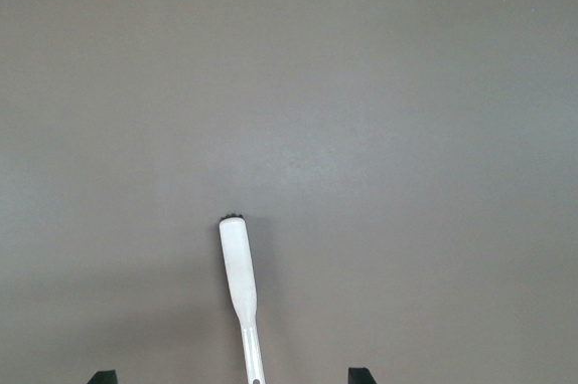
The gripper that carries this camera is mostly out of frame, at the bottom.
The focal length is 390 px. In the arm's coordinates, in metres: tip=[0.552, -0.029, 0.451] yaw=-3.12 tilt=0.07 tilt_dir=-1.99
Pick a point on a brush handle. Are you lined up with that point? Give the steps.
Brush handle: at (249, 333)
Where the gripper would land: (241, 258)
Gap right in the image ~ 0.010 m
Gap up in the image ~ -0.114 m
Image right, in the arm's axes = (cos(yaw), sin(yaw)) = (cos(-3.12), sin(-3.12)) = (-1.000, -0.022)
Image up, in the arm's axes = (-sin(yaw), cos(yaw)) = (0.022, -1.000)
Move = gap right * image right + gap up * image up = 0.010 * (-1.000, -0.022) + (-0.114) * (0.022, -1.000) = (-0.013, 0.114) m
Target = tip + move = (0.552, -0.029) + (-0.013, 0.114) = (0.539, 0.085) m
Distance to move = sqrt((-0.013)**2 + 0.114**2) = 0.115 m
Lined up (within 0.02 m)? 0.115 >= 0.02, so no
